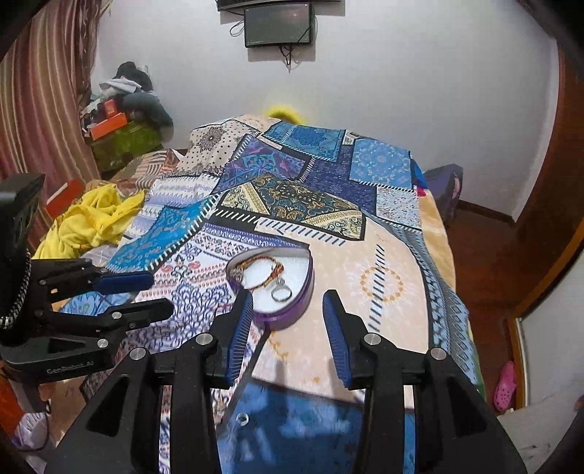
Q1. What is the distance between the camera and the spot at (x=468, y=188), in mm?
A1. 1242 mm

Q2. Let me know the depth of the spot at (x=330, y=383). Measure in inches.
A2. 6.5 in

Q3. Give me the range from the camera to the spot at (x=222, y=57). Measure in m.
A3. 1.058 m

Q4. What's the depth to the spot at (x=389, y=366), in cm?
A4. 6.1 cm

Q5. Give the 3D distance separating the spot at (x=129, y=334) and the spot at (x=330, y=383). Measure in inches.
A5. 8.2 in

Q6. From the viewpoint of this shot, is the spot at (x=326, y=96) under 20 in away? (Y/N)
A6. N

